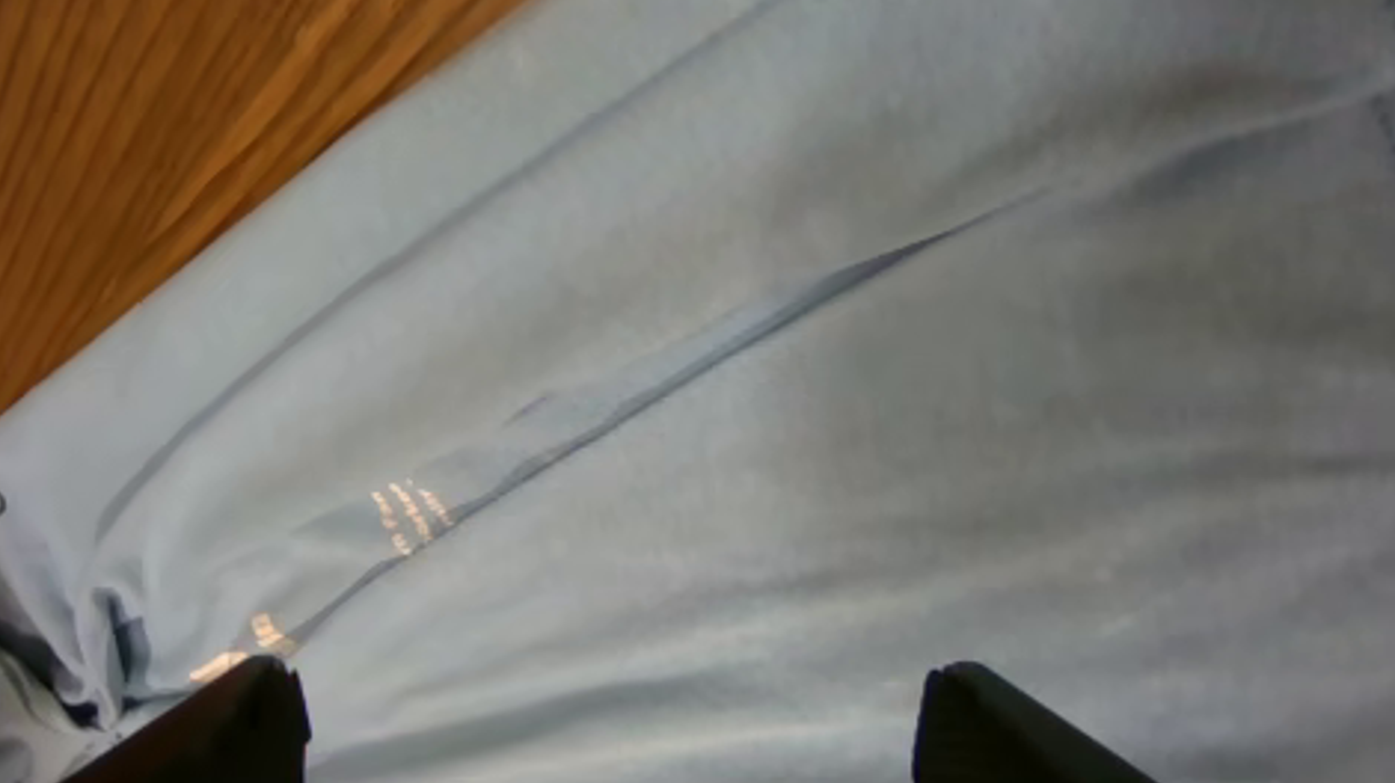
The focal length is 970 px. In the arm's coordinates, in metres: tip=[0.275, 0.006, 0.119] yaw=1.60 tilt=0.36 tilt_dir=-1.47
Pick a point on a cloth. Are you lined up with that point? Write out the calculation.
Cloth: at (918, 306)
Spot straight below the gripper: (827, 277)
Error right in the image: about 0.019 m
Error up in the image: about -0.004 m
Image right, in the arm's axes = (cos(yaw), sin(yaw)) = (cos(1.60), sin(1.60)) = (-0.029, 1.000)
Image up, in the arm's axes = (-sin(yaw), cos(yaw)) = (-1.000, -0.029)
Move = error right * image right + error up * image up = 0.019 * (-0.029, 1.000) + (-0.004) * (-1.000, -0.029) = (0.003, 0.019) m
New position = tip + move = (0.275, 0.006) + (0.003, 0.019) = (0.278, 0.025) m
Distance to move = sqrt(0.003^2 + 0.019^2) = 0.019 m
Lined up (within 0.02 m)? 0.019 < 0.02, so yes
